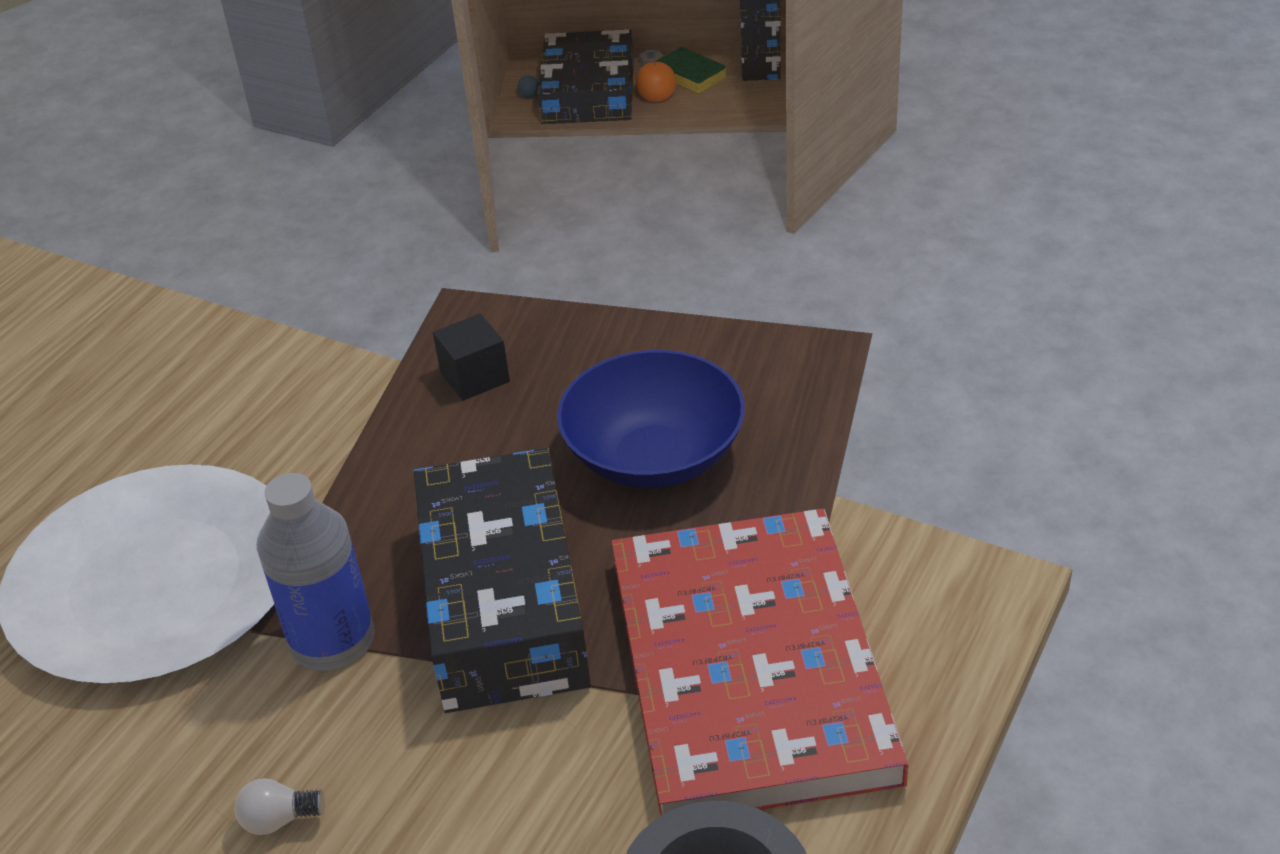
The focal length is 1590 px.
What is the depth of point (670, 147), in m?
2.736
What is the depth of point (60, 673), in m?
1.094
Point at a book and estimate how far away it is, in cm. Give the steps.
Location: (754, 666)
Opposite edges: (637, 685), (868, 643)
Size in the image = sqrt((868 - 637)^2 + (685 - 643)^2) = 235 px
True size: about 15.6 cm
Distance from the camera = focal length * true size / size in the image = 1590 * 15.6 / 235 = 105.5 cm
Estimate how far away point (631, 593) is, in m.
1.106
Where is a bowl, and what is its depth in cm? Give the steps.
Location: (651, 417)
Opposite edges: (557, 419), (742, 419)
Size in the image = 742 - 557 = 185 px
True size: about 14.2 cm
Distance from the camera = focal length * true size / size in the image = 1590 * 14.2 / 185 = 122.0 cm
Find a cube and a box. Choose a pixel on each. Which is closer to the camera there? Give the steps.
Cube: at (471, 356), depth: about 128.4 cm
Box: at (498, 582), depth: about 107.2 cm
Comparison: 107.2 < 128.4
Closer: box
